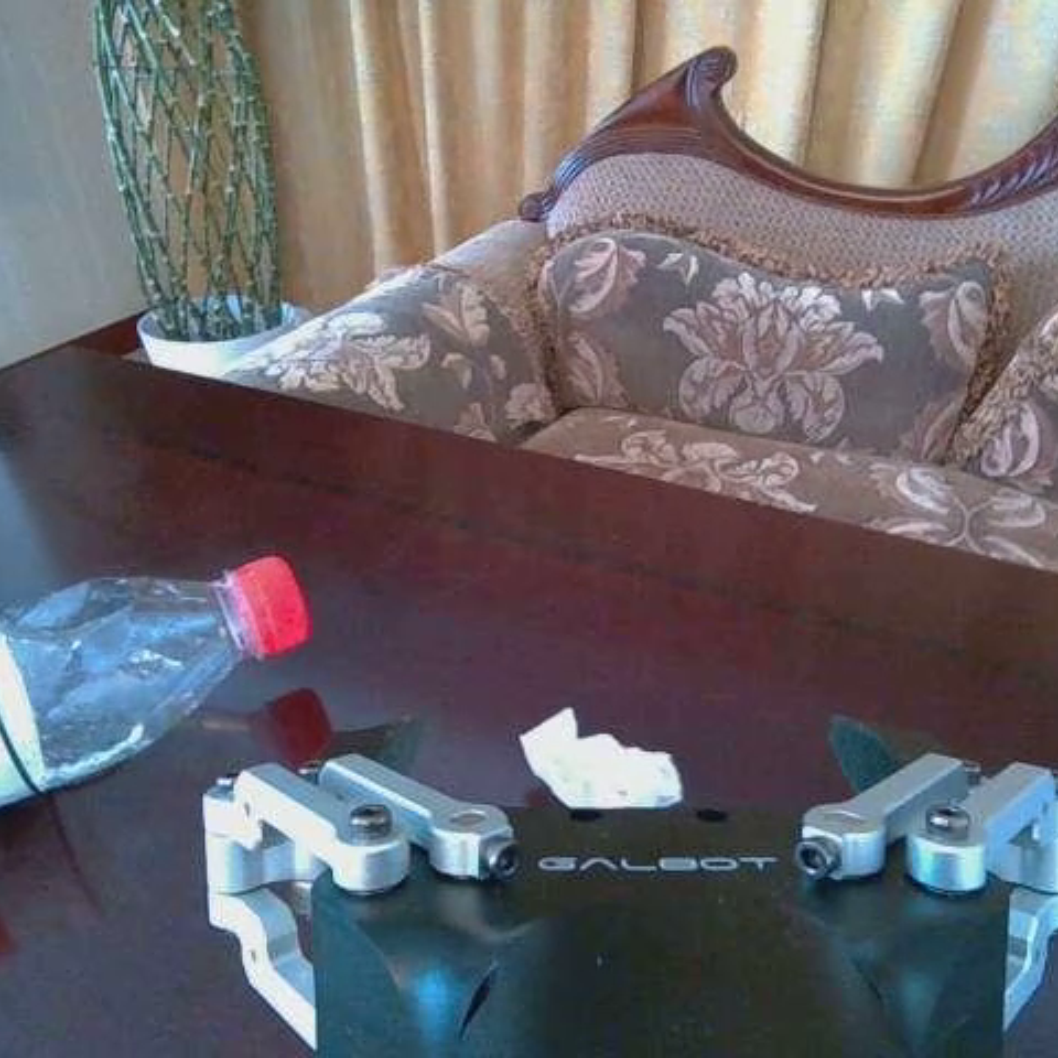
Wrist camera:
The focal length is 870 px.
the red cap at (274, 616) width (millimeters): 22
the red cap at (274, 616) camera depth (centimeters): 29.0
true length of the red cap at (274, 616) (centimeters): 3.1
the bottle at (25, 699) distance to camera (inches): 9.5
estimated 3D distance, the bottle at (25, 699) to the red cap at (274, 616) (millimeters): 75
